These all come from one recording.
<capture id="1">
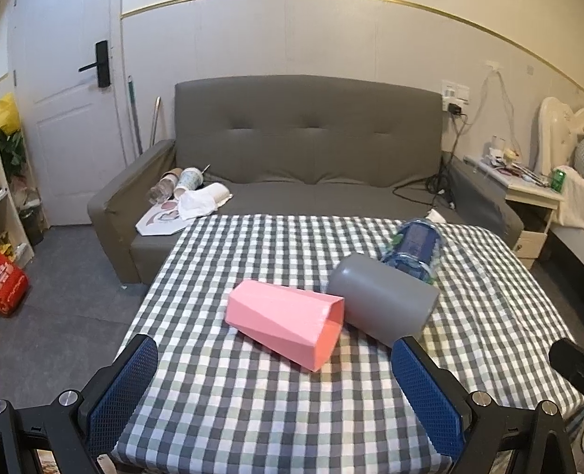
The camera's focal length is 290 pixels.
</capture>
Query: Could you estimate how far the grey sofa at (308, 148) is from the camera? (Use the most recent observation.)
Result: Approximately 112.4 cm
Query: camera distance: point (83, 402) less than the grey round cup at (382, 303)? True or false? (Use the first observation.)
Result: True
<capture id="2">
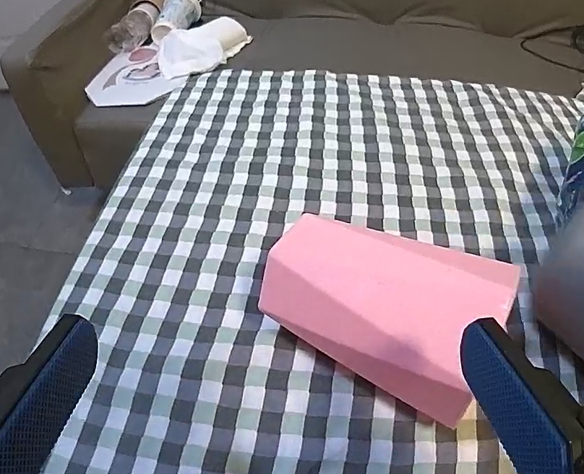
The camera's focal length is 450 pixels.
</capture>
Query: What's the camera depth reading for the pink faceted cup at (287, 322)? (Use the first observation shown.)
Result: Approximately 21.9 cm
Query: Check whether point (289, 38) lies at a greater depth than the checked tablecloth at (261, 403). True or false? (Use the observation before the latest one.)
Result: True
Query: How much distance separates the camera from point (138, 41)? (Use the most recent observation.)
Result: Approximately 86.8 cm
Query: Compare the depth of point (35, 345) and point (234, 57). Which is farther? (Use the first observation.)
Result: Point (234, 57)
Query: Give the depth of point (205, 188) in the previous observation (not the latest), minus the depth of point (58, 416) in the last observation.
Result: 90.2 cm
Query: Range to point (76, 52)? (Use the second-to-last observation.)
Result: Approximately 92.2 cm
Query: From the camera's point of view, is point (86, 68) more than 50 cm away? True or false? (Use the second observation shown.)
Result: True
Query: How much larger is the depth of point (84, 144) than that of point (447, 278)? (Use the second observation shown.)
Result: Approximately 63.6 cm
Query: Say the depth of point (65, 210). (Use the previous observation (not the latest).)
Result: Approximately 140.3 cm
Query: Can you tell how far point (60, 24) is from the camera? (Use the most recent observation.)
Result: Approximately 68.0 cm
